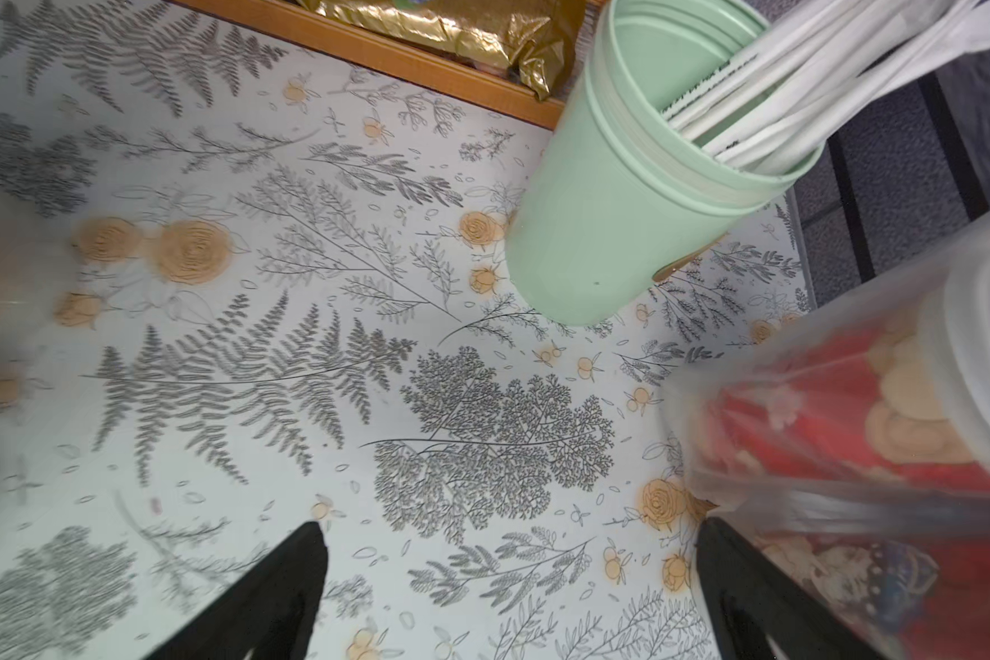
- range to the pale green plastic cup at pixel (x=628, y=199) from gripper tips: 135 mm
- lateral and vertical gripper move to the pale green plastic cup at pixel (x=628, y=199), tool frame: right: 51 mm, up: 60 mm
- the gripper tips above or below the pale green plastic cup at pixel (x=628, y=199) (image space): below
